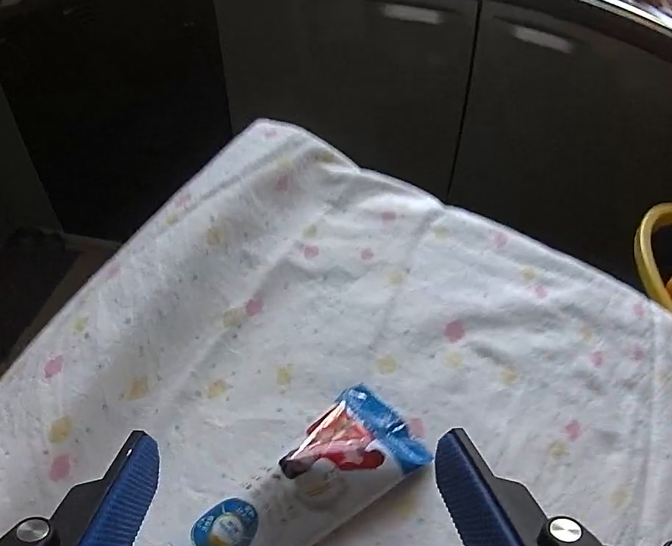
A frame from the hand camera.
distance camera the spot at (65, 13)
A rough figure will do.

65 cm

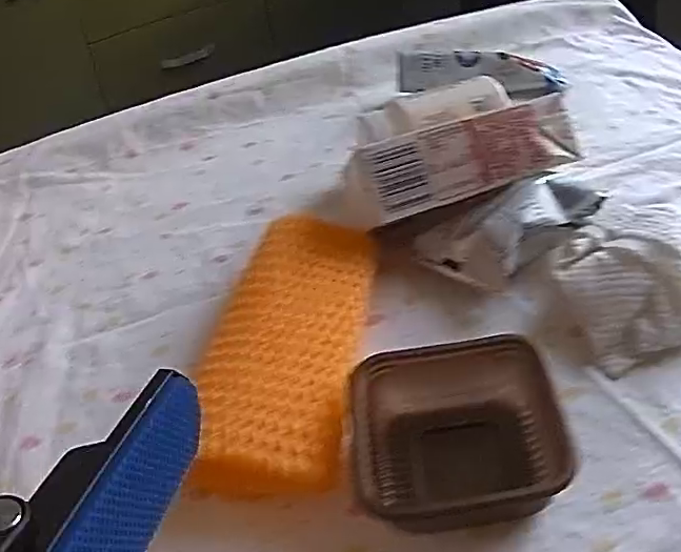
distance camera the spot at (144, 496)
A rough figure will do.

10 cm

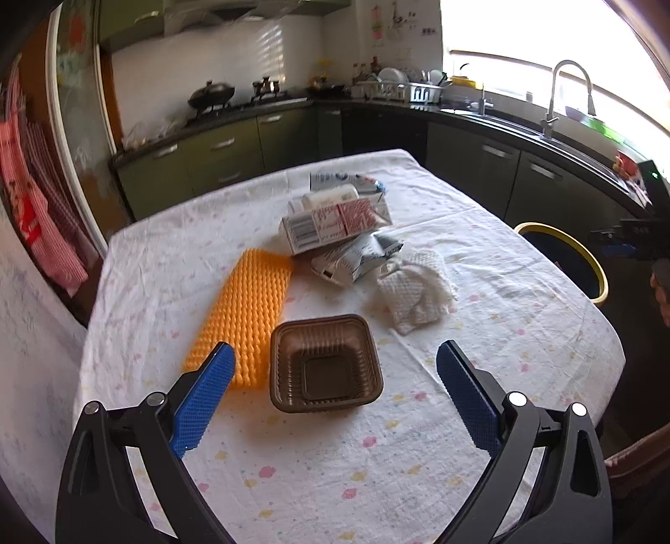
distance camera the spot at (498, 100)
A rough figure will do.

91 cm

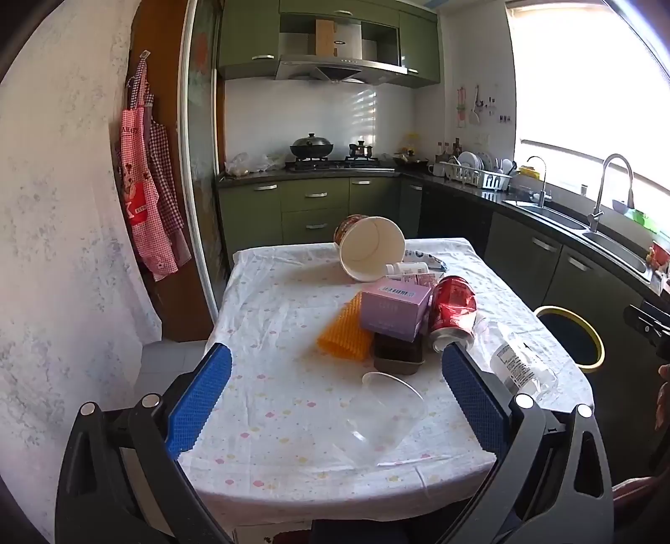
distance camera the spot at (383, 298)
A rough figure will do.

32 cm

